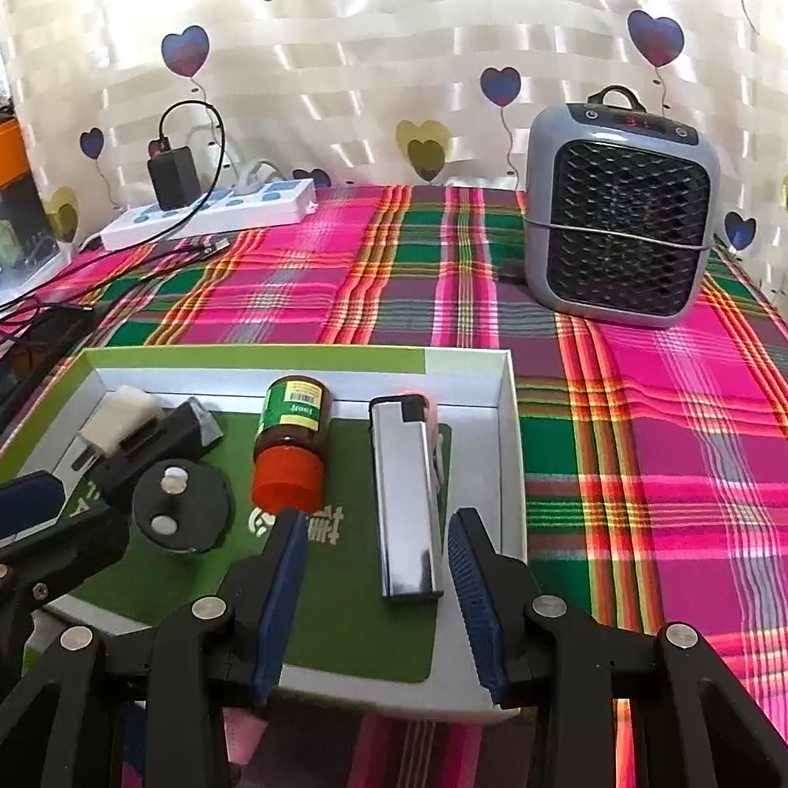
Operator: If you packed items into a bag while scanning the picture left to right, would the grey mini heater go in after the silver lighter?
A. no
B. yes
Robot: B
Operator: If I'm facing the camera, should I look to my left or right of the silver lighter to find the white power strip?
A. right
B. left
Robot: A
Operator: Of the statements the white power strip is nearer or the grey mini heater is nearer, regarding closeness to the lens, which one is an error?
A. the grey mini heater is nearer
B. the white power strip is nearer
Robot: B
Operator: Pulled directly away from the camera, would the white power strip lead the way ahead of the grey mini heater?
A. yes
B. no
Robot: A
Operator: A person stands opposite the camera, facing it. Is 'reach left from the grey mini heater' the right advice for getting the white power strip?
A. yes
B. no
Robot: B
